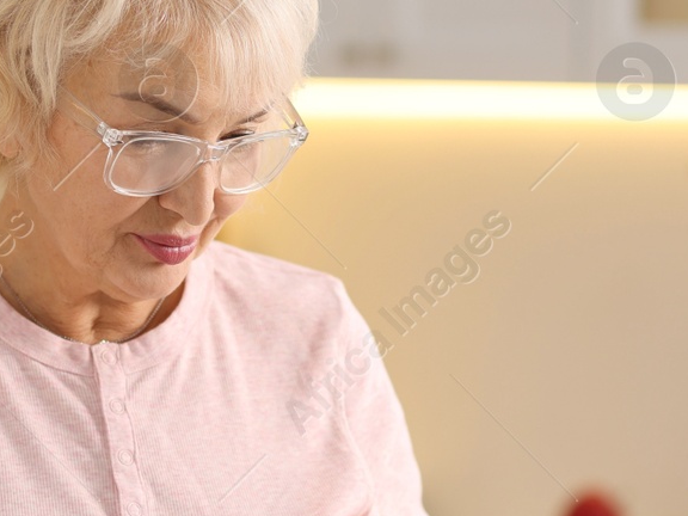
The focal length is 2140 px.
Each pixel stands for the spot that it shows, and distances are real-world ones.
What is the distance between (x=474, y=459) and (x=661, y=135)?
656 mm

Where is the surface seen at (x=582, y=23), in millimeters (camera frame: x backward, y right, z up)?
(-2667, 297, 292)

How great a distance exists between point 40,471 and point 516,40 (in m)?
1.41

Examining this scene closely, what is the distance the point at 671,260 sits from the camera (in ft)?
9.87

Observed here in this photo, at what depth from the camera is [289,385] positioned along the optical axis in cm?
158

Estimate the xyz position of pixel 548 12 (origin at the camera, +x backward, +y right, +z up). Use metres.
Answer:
(-2.70, 0.26, 0.31)

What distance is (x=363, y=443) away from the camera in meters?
1.57

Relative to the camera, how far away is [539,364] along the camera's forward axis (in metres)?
3.21

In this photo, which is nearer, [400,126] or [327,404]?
[327,404]

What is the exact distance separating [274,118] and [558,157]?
166 cm

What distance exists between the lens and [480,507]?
131 inches

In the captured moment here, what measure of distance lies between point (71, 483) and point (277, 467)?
15cm

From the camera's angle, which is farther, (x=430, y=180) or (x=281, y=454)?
(x=430, y=180)

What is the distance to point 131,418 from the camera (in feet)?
4.95

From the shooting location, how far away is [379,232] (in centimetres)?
340

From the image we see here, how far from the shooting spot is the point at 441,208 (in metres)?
3.29

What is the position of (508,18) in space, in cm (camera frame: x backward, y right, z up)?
(-275, 21, 31)

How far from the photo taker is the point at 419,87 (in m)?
3.18

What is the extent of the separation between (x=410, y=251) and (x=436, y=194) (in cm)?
11

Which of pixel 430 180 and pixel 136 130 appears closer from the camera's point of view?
pixel 136 130

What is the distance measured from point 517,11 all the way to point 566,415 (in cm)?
71
